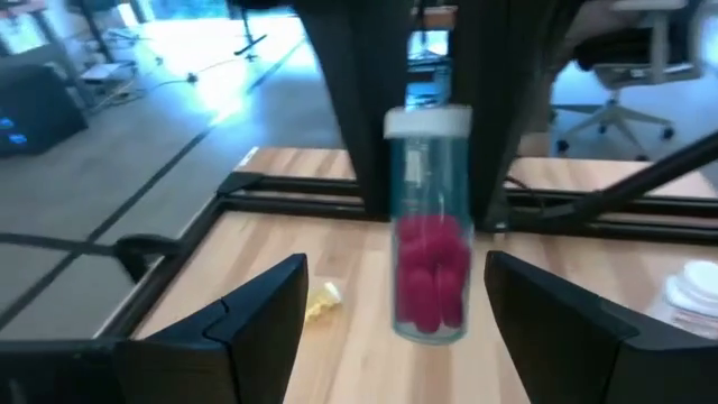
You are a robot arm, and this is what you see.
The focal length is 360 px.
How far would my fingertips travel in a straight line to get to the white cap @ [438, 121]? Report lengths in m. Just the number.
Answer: 0.046
